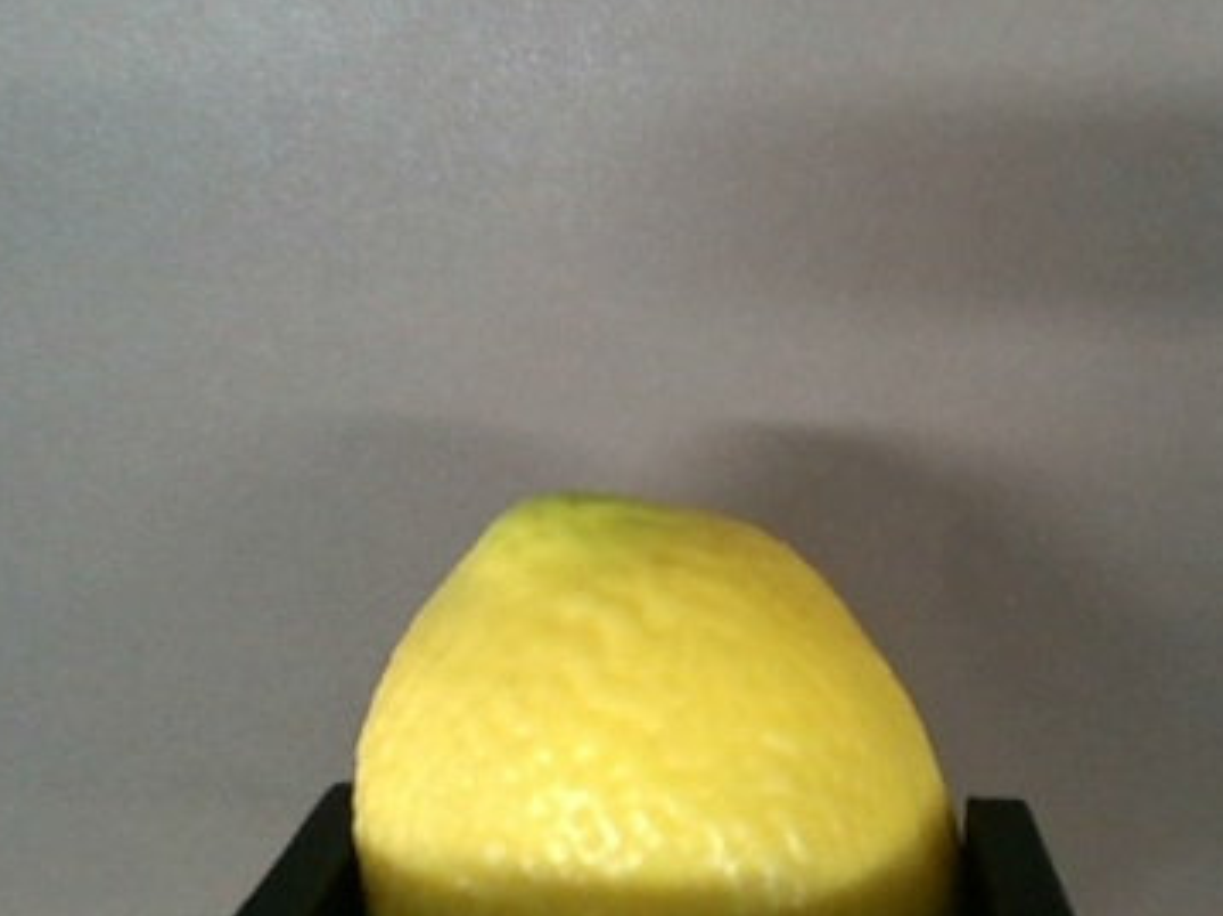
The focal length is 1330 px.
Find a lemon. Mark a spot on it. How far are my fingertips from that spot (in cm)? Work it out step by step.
Where the fingertips would meet: pixel (679, 888), depth: about 16.4 cm
Lemon: pixel (657, 832), depth: about 12.5 cm
Forward = object depth - fingertip depth = 12.5 - 16.4 = -3.9 cm
Right of the fingertips: about 0.0 cm
Down from the fingertips: about -2.0 cm
Total distance = sqrt(forward^2 + right^2 + down^2) = sqrt((-3.9)^2 + 0.0^2 + (-2.0)^2) = 4.4 cm
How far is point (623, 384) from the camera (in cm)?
20.3
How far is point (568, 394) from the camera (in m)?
0.20
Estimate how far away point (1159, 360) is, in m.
0.20
